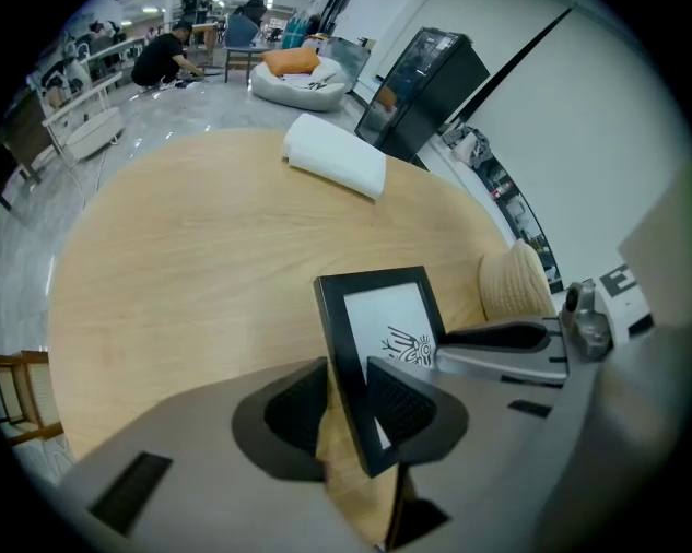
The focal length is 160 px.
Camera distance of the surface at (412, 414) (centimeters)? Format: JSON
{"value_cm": 5.8}
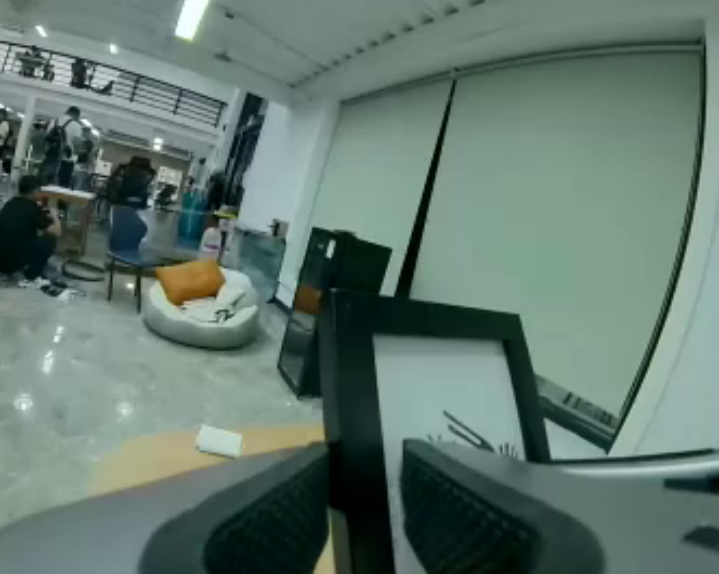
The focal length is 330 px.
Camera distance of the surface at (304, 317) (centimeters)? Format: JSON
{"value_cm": 197.1}
